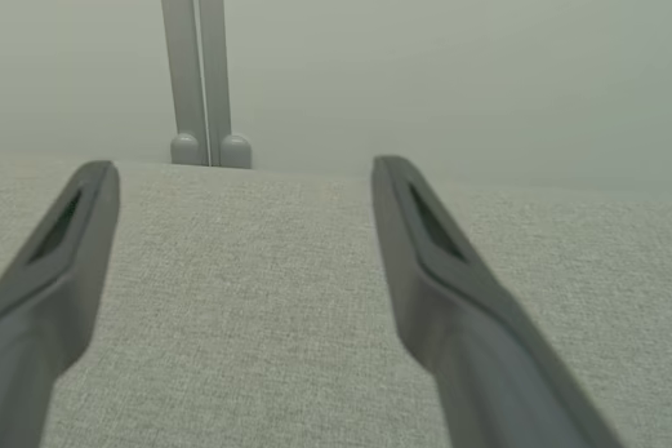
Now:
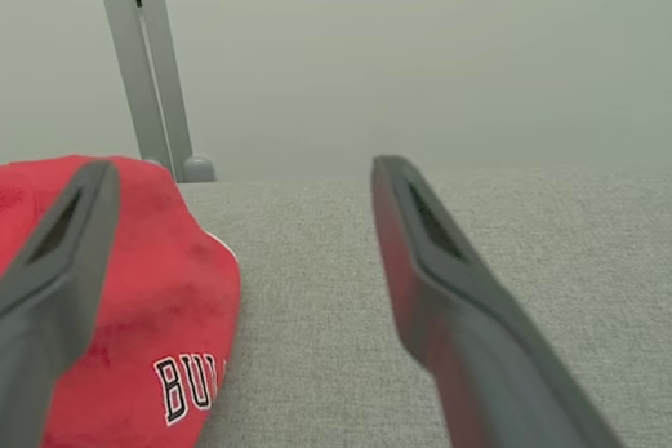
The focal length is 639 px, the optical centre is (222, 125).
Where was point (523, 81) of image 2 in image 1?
[591, 96]
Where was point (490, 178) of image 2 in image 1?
[572, 202]
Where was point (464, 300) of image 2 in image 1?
on the gripper
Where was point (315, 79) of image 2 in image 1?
[369, 69]
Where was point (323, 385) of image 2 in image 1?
[398, 424]
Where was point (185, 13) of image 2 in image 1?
out of view
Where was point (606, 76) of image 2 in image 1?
out of view
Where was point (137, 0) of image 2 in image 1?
out of view
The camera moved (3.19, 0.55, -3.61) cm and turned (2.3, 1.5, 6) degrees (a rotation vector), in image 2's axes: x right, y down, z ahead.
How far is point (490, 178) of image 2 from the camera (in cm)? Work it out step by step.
Same point in image 1: (572, 202)
Lens distortion: small
With the camera's turn undone = (572, 202) rotated by (-2.3, -1.5, -6) degrees = (559, 191)
Disparity in x = 559 − 490 = 69 px
Pixels from centre = 559 − 222 = 337 px
Depth = (focal length × move right − pixels from centre × move ahead) / disparity = (639 × 3.19 − 337 × (-3.61)) / 69 = (2038.41 − (-1216.57)) / 69 = 3254.98 / 69 = 47.2 cm
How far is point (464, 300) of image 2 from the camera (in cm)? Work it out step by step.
Same point in image 1: it moves with the camera, so can't triangulate
Depth by eye ≈ 8.0 cm
